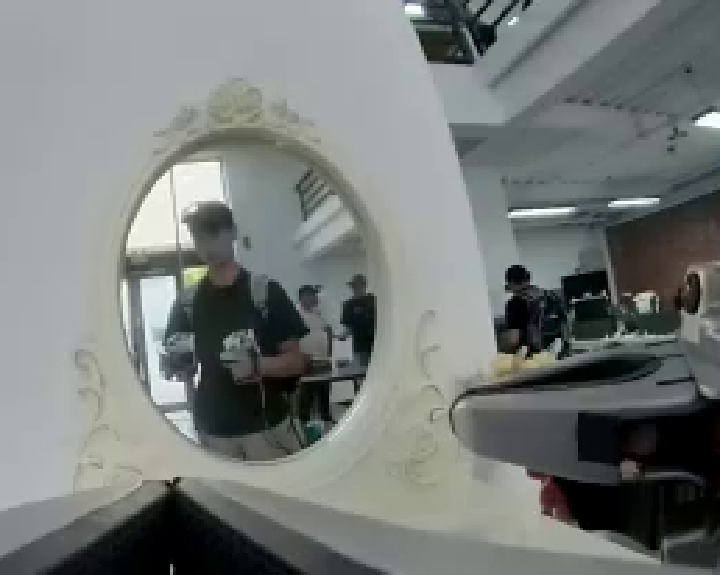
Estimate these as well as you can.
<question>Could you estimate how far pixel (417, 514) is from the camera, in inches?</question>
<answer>The depth of pixel (417, 514) is 30.0 inches.</answer>
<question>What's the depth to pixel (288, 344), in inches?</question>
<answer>Looking through the camera, pixel (288, 344) is about 29.2 inches away.</answer>
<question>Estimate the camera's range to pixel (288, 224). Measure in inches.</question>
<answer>The range from the camera to pixel (288, 224) is 30.3 inches.</answer>
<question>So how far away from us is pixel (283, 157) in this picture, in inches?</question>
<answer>Seen from the camera, pixel (283, 157) lies at a depth of 30.6 inches.</answer>
